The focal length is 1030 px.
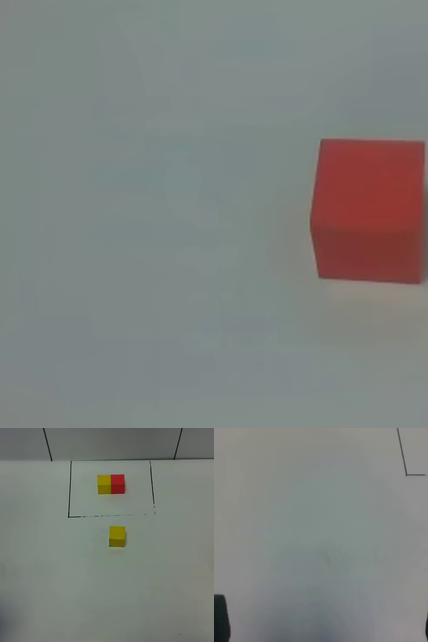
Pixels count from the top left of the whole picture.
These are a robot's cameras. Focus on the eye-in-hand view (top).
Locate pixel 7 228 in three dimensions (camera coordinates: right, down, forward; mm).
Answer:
(-89, 6, 444)

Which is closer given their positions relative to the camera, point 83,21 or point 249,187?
point 249,187

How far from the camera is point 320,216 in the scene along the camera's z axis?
37.3 cm

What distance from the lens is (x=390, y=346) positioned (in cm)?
37.7

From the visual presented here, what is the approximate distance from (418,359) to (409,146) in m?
0.078

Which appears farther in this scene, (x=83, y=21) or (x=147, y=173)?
(x=83, y=21)

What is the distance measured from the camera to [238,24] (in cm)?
49.3

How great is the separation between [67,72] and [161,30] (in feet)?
0.165

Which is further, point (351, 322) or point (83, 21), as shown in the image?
point (83, 21)

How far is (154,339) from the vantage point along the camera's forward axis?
1.304 ft

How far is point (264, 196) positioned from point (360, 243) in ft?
0.213

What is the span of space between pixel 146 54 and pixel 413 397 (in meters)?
0.217

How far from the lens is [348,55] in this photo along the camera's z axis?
467 mm

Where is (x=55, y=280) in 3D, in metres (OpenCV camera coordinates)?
(-0.065, 0.027, 0.423)

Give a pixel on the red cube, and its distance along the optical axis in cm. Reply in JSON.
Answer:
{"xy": [369, 210], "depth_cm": 37.1}

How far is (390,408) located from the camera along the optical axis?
1.191ft

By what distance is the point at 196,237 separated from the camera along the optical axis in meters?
0.422

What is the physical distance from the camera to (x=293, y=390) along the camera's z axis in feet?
1.226
